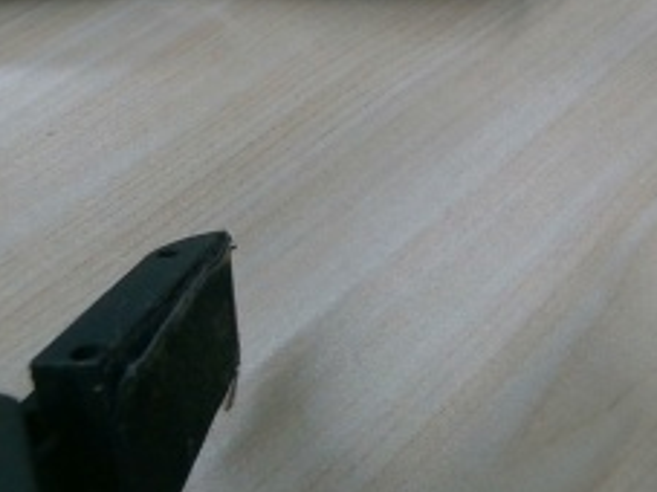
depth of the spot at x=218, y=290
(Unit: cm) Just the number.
9.1
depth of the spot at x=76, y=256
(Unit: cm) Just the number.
13.5
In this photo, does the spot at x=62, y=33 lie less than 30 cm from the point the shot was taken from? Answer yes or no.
yes
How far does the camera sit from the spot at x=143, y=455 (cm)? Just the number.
7.1
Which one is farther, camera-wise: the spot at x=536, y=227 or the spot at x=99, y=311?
spot at x=536, y=227
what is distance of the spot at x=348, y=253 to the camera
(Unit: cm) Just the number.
12.8
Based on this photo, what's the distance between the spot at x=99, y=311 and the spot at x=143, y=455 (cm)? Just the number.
1.7
